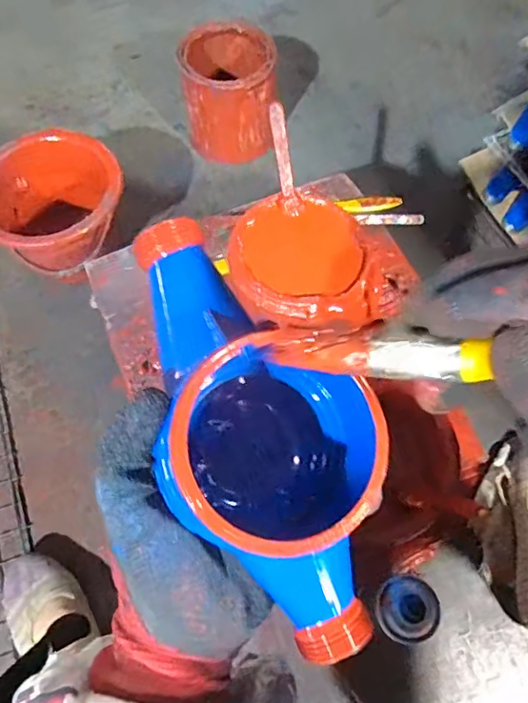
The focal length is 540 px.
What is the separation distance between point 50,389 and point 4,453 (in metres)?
0.115

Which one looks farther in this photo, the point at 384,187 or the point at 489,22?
the point at 489,22

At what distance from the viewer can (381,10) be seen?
117.0 centimetres

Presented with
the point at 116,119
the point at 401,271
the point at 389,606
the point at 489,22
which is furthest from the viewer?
the point at 489,22

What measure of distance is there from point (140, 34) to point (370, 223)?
2.931 ft

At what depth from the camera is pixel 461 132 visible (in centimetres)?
106.3

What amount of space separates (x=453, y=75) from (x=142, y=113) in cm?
65.9

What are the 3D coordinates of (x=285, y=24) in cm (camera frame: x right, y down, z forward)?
(4.9, -75.3, 123.8)

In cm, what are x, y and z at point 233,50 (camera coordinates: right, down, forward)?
(-5.5, -53.8, 96.2)

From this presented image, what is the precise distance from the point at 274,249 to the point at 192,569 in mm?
386

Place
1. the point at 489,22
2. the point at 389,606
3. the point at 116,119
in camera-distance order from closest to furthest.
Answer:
the point at 389,606, the point at 116,119, the point at 489,22

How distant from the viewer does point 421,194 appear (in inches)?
40.29

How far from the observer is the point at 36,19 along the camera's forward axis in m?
1.358

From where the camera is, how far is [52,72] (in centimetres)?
121.6

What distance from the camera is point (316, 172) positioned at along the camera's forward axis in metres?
1.046

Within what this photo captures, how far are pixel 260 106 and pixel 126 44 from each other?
546 mm

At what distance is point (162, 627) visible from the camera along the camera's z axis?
21.9cm

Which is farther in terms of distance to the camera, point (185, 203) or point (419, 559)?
point (185, 203)

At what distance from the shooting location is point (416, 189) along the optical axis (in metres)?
1.029

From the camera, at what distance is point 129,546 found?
0.704ft

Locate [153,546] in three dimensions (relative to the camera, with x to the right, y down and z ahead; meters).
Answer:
(-0.044, 0.078, 0.216)

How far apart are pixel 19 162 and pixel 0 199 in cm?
6.7

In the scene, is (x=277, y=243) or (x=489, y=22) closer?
(x=277, y=243)
